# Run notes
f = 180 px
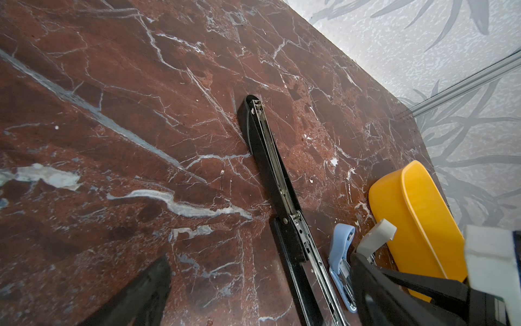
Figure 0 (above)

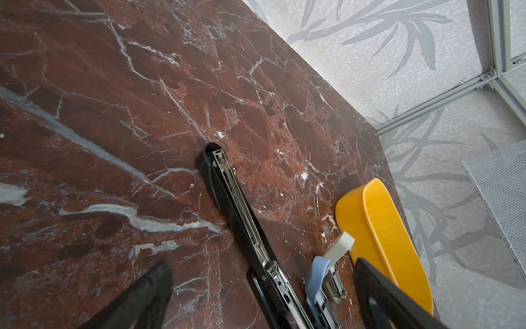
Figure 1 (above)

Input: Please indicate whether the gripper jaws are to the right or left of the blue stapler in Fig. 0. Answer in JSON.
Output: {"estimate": "left"}
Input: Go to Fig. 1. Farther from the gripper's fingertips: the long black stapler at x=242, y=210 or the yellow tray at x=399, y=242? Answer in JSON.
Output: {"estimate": "yellow tray"}
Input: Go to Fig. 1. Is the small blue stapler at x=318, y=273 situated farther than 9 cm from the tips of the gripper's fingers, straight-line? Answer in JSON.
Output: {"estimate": true}
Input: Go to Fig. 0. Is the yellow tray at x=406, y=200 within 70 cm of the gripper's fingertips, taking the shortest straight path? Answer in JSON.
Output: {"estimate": true}
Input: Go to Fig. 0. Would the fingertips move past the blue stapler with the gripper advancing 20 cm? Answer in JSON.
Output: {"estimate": true}
